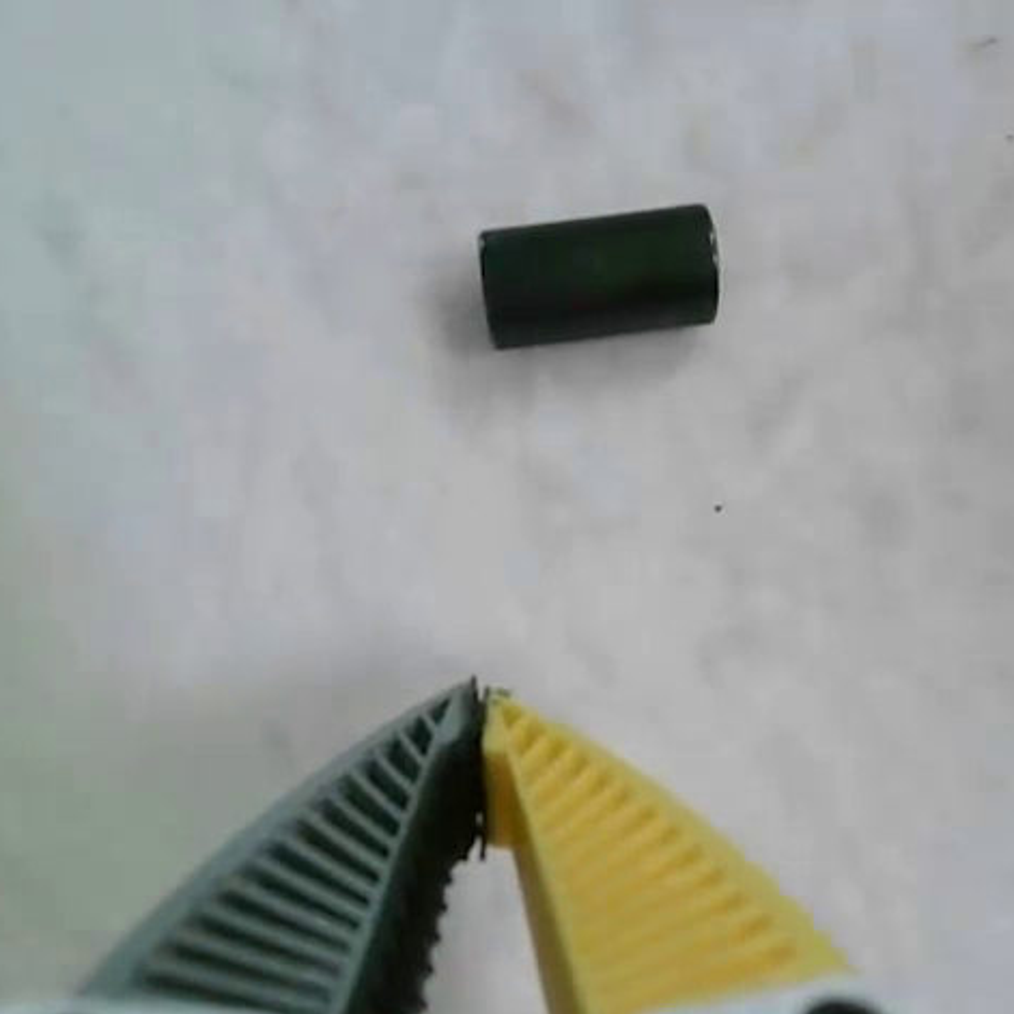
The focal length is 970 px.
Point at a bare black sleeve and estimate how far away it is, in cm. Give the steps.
Position in the image: (599, 274)
Edges: (482, 292), (717, 262)
Size in pixels = √((717 - 482)² + (292 - 262)²) = 237 px
Actual size ≈ 3.4 cm
Depth = focal length × actual size / size in pixels = 970 × 3.4 / 237 = 13.9 cm
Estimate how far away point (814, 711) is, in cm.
13.9
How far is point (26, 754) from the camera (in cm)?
14.5
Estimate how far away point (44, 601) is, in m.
0.150
